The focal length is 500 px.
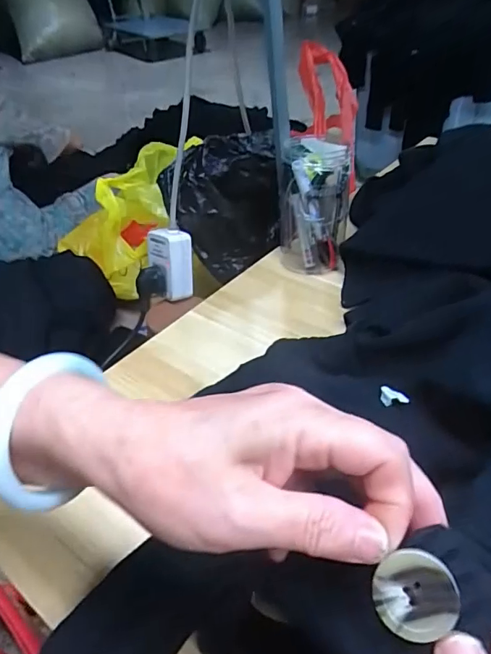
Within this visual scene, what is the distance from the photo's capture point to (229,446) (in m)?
0.16

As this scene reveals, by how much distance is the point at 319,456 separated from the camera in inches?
6.65

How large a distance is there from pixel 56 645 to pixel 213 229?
477 millimetres

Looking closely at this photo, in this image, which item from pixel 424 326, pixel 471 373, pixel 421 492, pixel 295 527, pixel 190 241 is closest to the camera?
pixel 295 527

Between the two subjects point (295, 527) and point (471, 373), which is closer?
point (295, 527)

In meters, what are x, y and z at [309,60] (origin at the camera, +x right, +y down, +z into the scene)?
(0.099, -0.413, 0.767)

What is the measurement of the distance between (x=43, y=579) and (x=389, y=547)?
0.952 ft

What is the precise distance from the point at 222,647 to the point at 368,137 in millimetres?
2375

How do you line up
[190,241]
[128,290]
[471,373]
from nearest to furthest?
[471,373]
[190,241]
[128,290]

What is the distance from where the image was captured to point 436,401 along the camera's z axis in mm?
354

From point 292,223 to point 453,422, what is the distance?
0.35 m

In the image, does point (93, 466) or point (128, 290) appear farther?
point (128, 290)

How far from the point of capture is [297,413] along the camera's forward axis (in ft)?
0.56

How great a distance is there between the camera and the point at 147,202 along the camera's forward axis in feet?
2.25

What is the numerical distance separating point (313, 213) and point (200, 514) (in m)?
0.48

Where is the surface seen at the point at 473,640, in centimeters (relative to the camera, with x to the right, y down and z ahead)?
(7.1, 9.8, 15.4)

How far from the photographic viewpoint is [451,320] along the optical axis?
392 millimetres

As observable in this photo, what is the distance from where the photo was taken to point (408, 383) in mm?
380

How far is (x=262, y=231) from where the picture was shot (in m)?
0.69

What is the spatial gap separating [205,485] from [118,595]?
0.720 ft

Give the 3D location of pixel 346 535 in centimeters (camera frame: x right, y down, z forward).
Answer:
(3.4, 7.0, 16.6)

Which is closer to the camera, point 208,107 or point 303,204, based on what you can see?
point 303,204

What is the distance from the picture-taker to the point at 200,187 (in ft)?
2.02
